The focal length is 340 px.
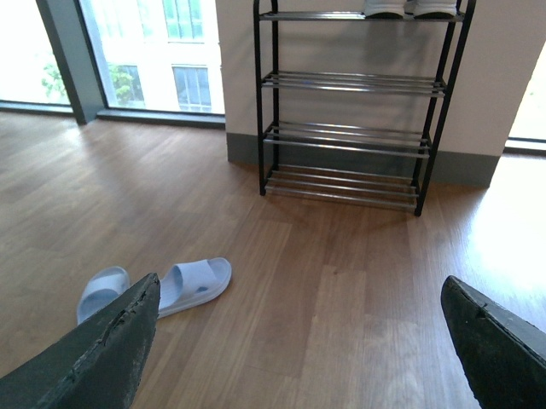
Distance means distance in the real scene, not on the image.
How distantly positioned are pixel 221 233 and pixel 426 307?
52.6 cm

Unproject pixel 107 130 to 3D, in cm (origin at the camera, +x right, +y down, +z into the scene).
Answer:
(-75.0, -35.1, 152.6)

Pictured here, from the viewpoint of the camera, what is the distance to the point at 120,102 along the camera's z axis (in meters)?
1.734

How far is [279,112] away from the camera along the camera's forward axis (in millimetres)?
1123

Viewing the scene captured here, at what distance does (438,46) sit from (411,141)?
0.278 m

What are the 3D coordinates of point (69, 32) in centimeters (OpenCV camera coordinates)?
(-89.5, -77.4, 147.9)

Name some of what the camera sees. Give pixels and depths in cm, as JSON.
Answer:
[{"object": "slides", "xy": [194, 285], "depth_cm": 71.7}]

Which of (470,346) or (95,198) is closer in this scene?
(470,346)

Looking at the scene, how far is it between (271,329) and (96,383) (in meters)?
0.638

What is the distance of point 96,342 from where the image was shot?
6.9 centimetres

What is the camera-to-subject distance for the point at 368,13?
2.356 ft

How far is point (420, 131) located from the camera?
1051 millimetres

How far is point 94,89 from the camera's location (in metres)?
1.628

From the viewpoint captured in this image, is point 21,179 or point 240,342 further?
point 21,179

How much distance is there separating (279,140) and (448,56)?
1.759ft

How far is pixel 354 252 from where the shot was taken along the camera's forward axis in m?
0.851

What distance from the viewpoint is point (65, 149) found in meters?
1.369

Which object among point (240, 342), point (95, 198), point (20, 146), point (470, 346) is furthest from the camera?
point (20, 146)
